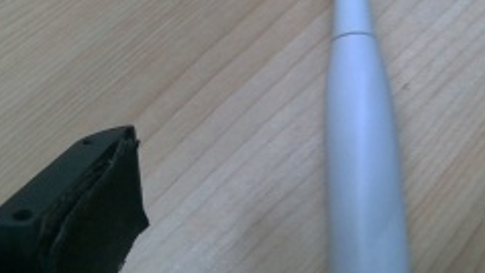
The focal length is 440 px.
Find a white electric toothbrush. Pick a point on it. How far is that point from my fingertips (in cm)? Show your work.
Where the fingertips would meet: at (311, 151), depth ≈ 11.4 cm
White electric toothbrush: at (363, 204), depth ≈ 13.8 cm
Ahead = object depth - fingertip depth = 13.8 - 11.4 = 2.4 cm
Right of the fingertips ≈ 1.8 cm
Down from the fingertips ≈ 1.8 cm
Distance = sqrt(ahead^2 + right^2 + down^2) = sqrt(2.4^2 + 1.8^2 + 1.8^2) = 3.5 cm
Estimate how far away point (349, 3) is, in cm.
16.0
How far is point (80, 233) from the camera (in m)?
0.073
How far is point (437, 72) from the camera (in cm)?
16.4
